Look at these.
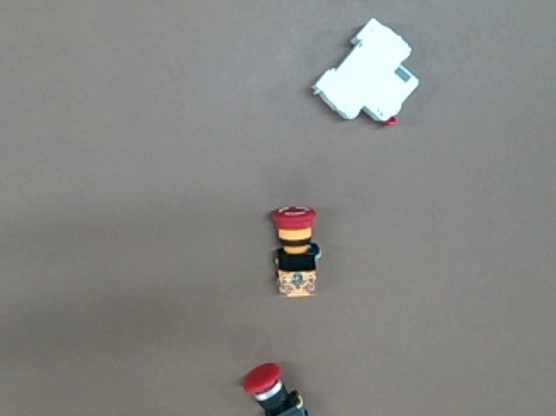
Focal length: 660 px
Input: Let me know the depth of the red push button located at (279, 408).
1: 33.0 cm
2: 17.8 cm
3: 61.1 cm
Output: 3
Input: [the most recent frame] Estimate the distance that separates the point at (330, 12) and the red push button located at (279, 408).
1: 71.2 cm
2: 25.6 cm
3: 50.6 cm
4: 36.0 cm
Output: 4
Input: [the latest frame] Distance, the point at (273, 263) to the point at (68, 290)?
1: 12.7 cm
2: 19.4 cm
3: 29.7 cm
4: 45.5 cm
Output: 2
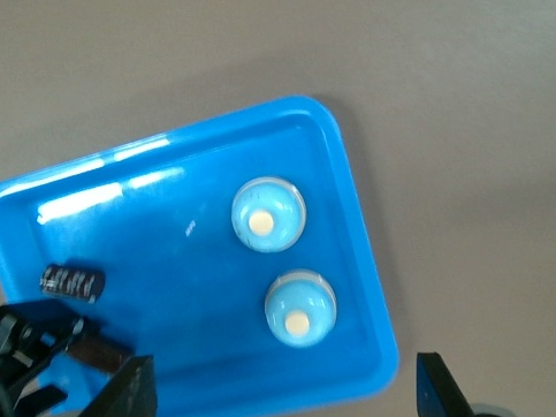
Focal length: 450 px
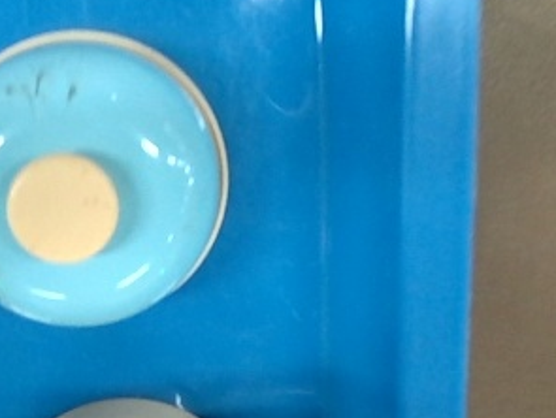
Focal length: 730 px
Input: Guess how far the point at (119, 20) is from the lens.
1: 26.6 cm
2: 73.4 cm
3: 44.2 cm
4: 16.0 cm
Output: 4
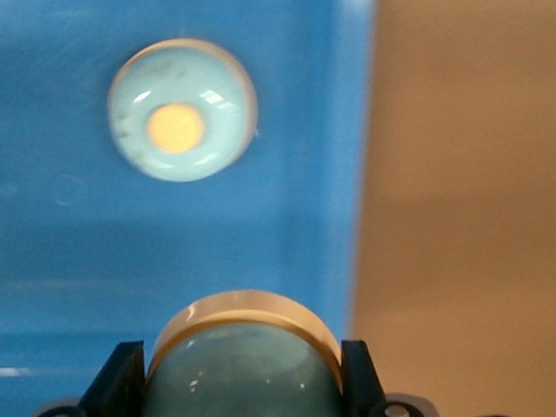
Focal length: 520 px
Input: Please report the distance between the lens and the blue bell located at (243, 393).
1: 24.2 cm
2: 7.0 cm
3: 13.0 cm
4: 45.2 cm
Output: 3
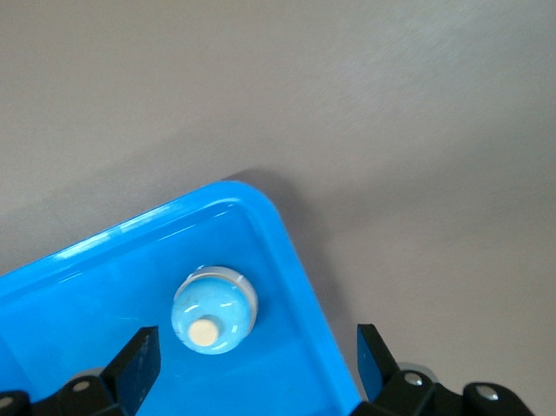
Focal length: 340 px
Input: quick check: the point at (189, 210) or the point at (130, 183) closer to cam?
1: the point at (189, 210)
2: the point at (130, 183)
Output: 1
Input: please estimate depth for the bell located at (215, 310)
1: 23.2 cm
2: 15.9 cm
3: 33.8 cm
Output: 1
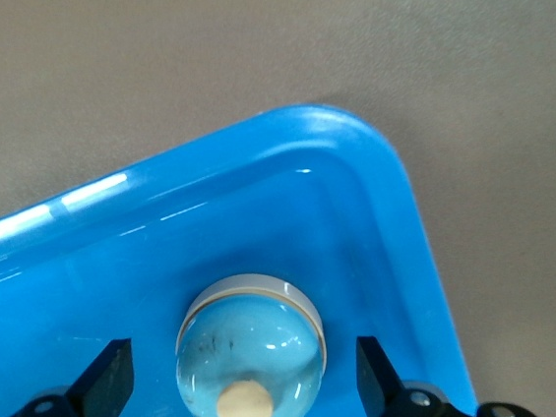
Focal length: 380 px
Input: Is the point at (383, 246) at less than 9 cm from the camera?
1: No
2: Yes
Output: 1
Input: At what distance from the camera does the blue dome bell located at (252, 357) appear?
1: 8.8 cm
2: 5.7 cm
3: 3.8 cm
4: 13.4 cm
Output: 4
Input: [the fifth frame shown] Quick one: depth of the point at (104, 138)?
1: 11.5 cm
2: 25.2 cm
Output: 2
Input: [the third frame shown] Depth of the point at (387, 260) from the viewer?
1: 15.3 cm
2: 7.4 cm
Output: 1
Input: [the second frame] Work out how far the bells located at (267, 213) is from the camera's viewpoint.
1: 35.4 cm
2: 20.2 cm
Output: 1
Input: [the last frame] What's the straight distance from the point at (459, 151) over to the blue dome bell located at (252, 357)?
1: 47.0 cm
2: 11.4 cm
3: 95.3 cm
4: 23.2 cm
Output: 2
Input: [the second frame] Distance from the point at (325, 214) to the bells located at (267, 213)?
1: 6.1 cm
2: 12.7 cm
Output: 1
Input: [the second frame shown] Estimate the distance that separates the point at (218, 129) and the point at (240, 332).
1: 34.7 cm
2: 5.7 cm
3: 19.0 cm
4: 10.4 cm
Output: 3
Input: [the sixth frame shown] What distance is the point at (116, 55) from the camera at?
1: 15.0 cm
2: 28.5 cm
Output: 1
